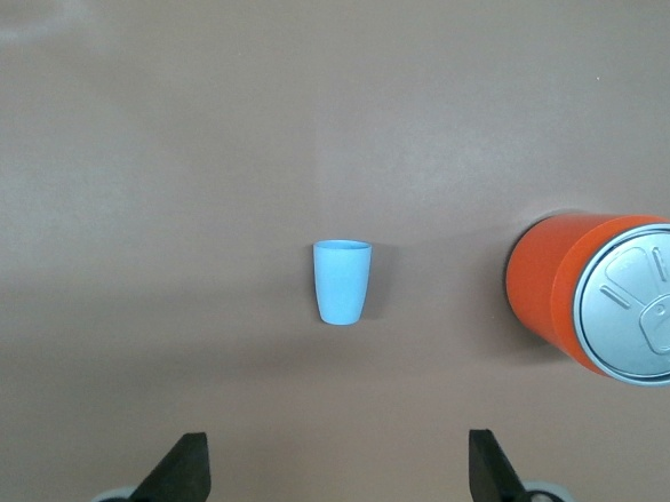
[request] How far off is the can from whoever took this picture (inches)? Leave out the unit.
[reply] 17.1
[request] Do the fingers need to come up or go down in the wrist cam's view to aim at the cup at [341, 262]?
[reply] up
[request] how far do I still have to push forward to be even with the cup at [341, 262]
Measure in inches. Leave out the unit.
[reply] 16.2
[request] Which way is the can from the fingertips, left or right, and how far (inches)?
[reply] 10.5 right
